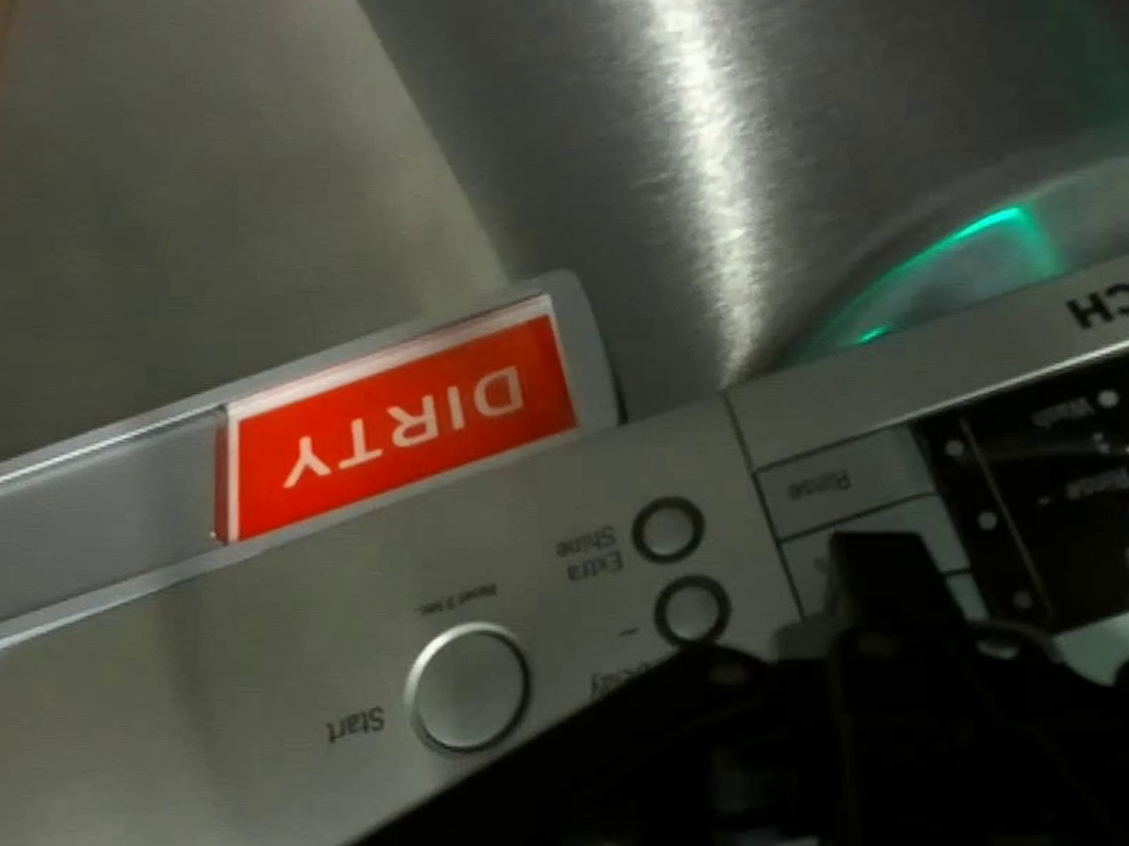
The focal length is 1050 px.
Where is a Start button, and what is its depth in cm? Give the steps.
Position in the image: (468, 686)
Edge pixels: (406, 703), (529, 674)
Span in the image = sqrt((529 - 406)**2 + (703 - 674)**2) = 126 px
Actual span ~ 2.3 cm
Depth = focal length * actual span / span in the image = 1050 * 2.3 / 126 = 19.2 cm
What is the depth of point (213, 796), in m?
0.188
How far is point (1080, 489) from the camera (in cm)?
18.1
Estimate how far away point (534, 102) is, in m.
0.294
